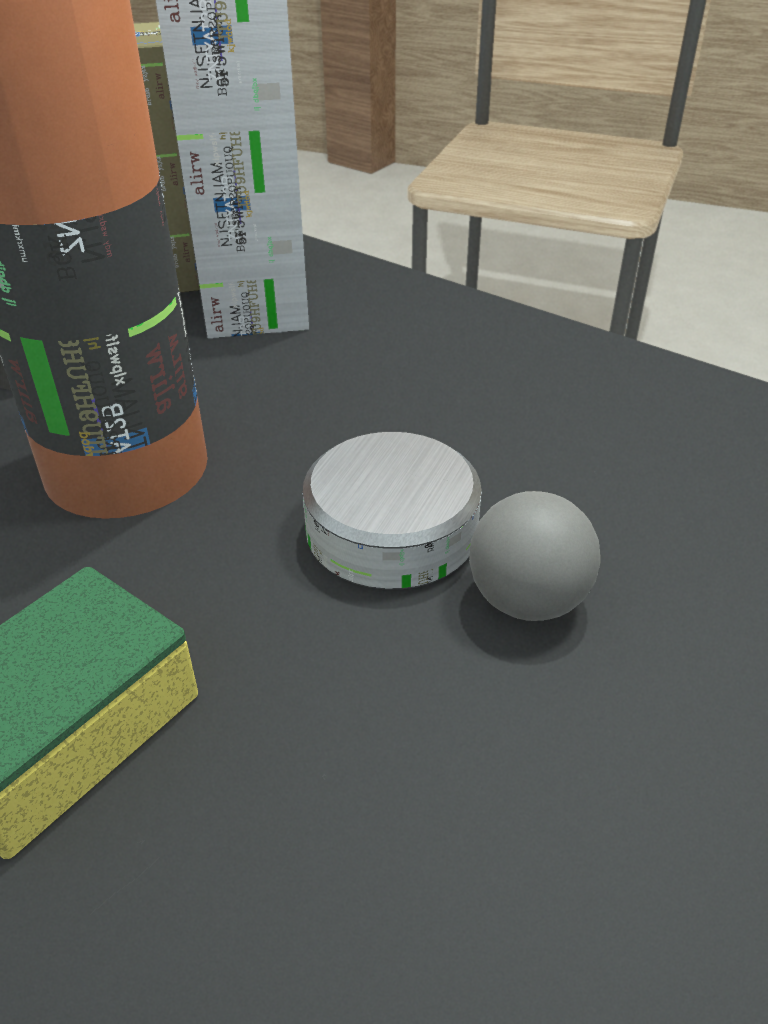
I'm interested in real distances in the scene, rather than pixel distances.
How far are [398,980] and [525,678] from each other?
5.23 inches

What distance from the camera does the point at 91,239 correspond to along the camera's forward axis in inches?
14.26

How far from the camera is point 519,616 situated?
381 mm

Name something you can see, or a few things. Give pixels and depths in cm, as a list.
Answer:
- ball [534,556]: 36.2 cm

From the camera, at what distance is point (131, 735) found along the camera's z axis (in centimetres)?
34.0

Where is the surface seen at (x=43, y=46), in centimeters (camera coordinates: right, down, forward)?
(-12.1, -16.5, 31.5)

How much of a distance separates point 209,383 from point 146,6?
115.68 inches

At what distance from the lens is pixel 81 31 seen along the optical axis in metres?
0.32

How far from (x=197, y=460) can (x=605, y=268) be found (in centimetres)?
209.3

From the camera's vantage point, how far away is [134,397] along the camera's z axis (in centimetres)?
41.4

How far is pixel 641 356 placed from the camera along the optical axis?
0.57 metres

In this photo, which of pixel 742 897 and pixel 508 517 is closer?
pixel 742 897

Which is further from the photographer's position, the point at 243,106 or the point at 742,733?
the point at 243,106

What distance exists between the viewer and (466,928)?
29.6cm

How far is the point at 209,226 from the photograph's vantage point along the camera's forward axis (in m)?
0.54

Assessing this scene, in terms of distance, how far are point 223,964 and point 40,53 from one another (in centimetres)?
31.9

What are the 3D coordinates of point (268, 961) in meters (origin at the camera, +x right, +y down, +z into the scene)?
(-0.038, 0.146, 0.288)

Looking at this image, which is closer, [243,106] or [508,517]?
[508,517]
